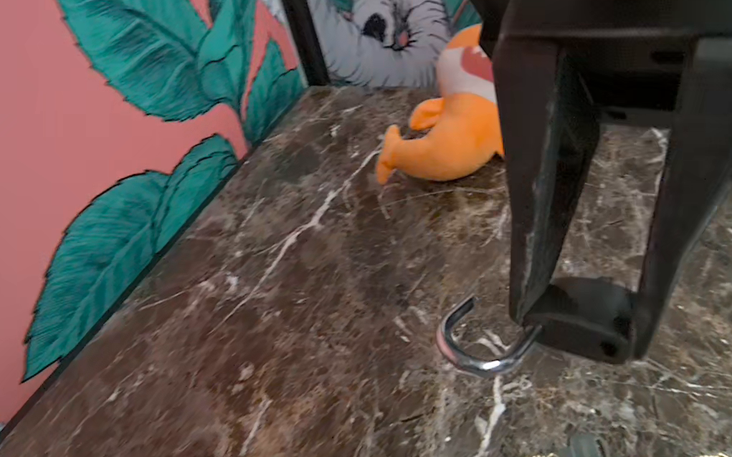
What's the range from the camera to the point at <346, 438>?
33.3 centimeters

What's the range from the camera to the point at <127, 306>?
49.6 centimeters

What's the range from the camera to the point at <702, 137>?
10.6 centimeters

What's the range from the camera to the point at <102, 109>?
53.6 centimeters

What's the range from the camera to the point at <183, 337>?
44.7 centimeters

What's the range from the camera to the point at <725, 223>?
37.7 centimeters

